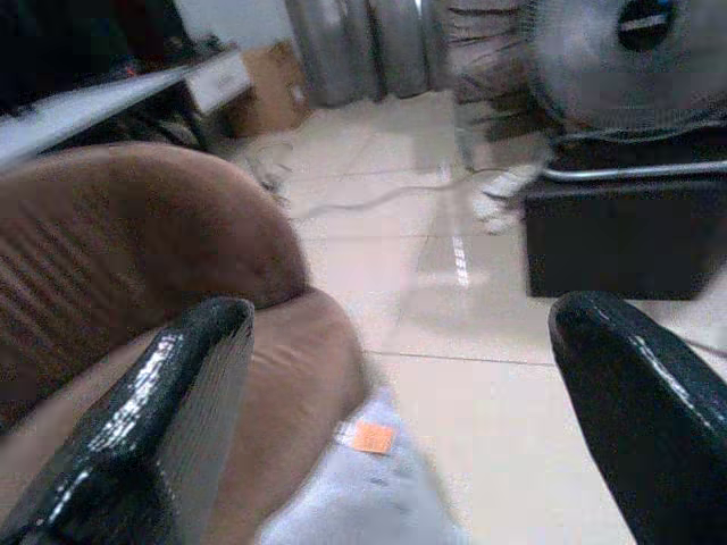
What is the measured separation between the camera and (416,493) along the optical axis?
0.612 metres

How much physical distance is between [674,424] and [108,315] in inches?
37.85

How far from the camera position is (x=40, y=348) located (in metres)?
0.811

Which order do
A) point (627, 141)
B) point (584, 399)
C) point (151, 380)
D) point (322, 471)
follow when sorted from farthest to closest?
point (627, 141) → point (322, 471) → point (584, 399) → point (151, 380)

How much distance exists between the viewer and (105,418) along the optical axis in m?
0.061

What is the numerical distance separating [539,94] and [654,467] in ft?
3.755

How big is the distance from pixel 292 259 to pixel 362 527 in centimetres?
45.7

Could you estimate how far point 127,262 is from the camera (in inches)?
34.22

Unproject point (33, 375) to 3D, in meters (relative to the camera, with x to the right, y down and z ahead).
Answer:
(-0.575, 0.180, 0.810)

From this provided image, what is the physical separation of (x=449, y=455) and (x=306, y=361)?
1.331 feet

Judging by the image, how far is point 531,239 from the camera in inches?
43.92

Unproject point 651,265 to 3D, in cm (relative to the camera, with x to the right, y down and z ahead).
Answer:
(65.5, -1.5, 105.1)

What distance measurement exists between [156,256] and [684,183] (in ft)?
3.424

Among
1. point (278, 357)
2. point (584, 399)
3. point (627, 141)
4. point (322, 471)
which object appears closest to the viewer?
point (584, 399)

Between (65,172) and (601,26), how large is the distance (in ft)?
3.426

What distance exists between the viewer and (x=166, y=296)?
0.906m

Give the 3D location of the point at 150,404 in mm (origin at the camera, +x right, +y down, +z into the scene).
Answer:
(-29, 18, 63)

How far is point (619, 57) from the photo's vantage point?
34.97 inches

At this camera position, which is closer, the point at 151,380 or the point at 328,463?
the point at 151,380

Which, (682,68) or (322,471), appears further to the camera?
(682,68)

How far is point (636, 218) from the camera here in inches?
39.09

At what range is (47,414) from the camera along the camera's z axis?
2.627 feet
